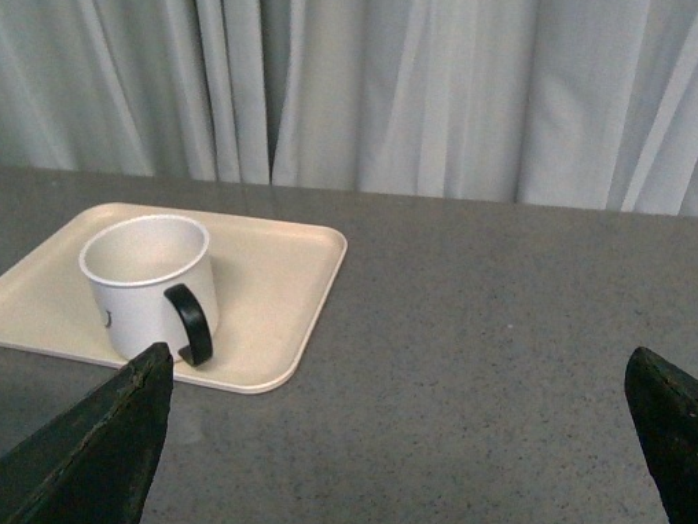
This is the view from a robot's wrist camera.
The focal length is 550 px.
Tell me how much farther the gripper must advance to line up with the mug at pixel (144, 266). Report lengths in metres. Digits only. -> 0.319
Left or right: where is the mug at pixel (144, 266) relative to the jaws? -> left
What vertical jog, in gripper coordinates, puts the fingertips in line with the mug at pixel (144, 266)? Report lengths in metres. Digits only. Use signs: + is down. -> 0.186
